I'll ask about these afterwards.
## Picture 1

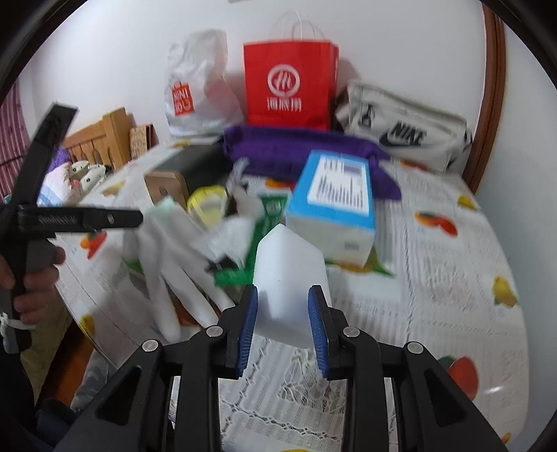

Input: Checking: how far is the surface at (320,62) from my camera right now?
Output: Approximately 38 cm.
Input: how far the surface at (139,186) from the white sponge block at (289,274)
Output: Approximately 38 cm.
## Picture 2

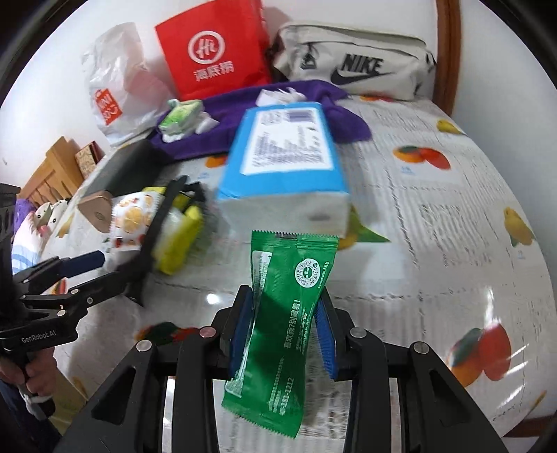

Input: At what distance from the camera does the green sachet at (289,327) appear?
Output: Approximately 11 cm.
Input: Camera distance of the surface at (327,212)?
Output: Approximately 15 cm.
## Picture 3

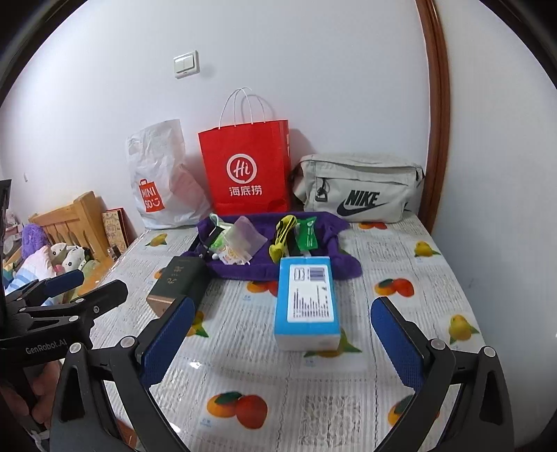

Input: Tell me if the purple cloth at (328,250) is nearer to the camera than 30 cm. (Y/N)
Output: N.
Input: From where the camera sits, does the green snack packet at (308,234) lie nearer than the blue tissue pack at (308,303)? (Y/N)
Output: N.
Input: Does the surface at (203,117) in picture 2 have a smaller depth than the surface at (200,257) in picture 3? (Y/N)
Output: Y.
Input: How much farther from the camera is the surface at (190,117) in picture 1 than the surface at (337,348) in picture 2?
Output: 42 cm.
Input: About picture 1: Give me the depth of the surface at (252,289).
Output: Approximately 11 cm.
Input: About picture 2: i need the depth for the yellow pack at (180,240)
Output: Approximately 17 cm.
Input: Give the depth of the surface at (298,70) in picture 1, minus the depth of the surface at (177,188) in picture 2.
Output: 21 cm.
